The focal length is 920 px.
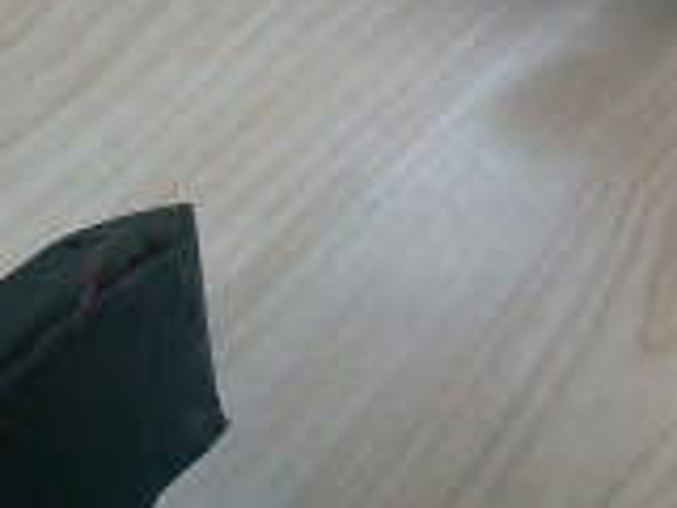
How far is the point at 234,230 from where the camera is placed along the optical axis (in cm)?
15.6

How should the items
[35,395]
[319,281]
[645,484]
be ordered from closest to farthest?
[35,395]
[645,484]
[319,281]

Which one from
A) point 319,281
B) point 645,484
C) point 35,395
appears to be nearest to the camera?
point 35,395

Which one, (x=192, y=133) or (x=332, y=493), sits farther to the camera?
(x=192, y=133)

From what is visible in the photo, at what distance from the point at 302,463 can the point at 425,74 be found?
7.3cm

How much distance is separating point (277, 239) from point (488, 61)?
5.1 cm

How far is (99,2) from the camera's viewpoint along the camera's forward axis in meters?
0.186

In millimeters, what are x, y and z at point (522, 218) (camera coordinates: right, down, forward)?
(30, -6, 149)

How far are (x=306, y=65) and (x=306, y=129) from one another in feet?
0.048

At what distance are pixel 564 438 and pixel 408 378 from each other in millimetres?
25

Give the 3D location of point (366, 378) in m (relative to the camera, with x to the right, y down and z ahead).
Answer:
(0.005, 0.019, 0.140)

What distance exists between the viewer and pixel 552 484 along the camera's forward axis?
12.7cm

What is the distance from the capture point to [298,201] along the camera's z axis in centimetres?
15.8

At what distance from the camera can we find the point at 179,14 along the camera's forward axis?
182 millimetres

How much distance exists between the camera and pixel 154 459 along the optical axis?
0.085m

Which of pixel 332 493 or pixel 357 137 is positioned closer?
pixel 332 493

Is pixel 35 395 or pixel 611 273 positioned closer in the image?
pixel 35 395

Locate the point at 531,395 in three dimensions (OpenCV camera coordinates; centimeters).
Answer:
(2.8, 2.1, 13.4)

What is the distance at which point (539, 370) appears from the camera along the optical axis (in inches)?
5.35

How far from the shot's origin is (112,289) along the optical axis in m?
0.079

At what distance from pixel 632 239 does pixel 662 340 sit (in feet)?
0.061

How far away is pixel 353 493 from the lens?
0.132m
